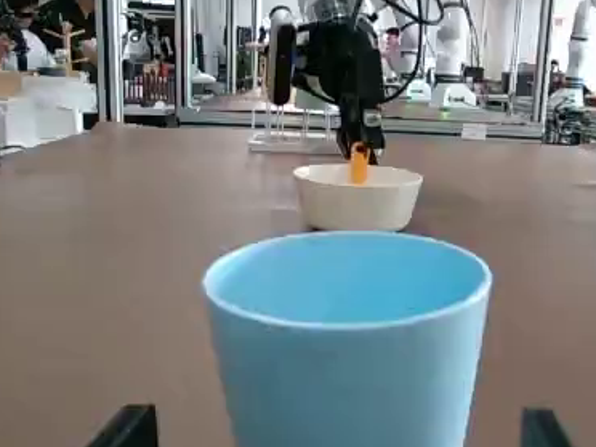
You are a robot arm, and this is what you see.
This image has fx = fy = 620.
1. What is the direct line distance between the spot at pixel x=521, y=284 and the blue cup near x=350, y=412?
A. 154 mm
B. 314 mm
B. 314 mm
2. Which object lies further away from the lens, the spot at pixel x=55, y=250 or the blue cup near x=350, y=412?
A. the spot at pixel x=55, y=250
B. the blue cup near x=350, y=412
A. the spot at pixel x=55, y=250
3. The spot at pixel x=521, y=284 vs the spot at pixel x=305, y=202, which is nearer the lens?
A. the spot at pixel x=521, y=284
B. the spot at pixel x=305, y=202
A. the spot at pixel x=521, y=284
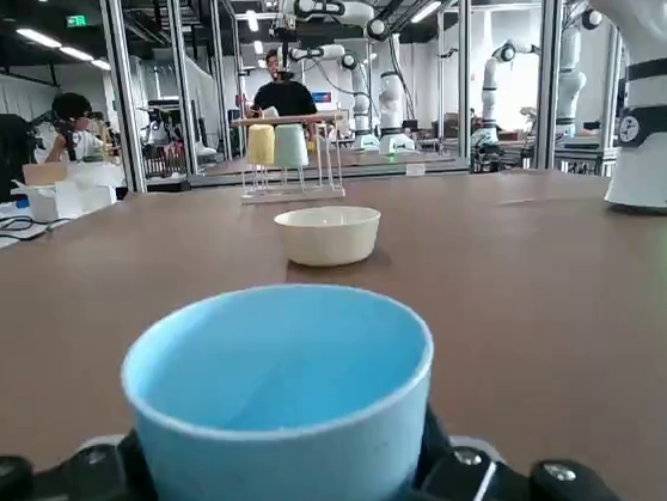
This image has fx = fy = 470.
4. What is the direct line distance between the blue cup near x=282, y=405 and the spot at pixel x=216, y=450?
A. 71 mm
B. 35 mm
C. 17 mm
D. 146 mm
A. 71 mm
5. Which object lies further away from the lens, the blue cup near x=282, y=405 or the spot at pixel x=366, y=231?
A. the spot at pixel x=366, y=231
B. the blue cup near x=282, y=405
A. the spot at pixel x=366, y=231
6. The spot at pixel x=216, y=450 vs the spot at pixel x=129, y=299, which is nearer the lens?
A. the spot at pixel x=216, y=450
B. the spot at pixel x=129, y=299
A. the spot at pixel x=216, y=450
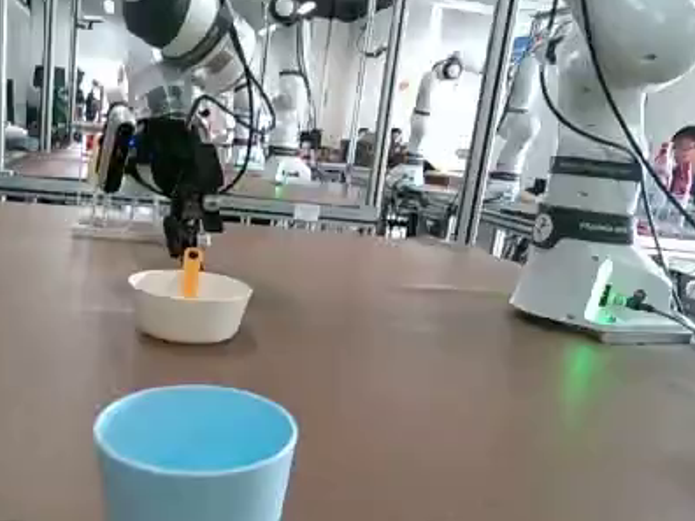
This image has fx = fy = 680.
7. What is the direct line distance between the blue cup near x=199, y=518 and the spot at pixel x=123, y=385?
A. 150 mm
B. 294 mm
B. 294 mm
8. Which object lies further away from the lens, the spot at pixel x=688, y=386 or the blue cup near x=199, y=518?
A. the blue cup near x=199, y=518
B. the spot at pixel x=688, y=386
B. the spot at pixel x=688, y=386
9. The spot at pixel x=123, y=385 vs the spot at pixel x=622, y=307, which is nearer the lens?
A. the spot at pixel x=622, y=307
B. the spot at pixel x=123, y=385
B. the spot at pixel x=123, y=385
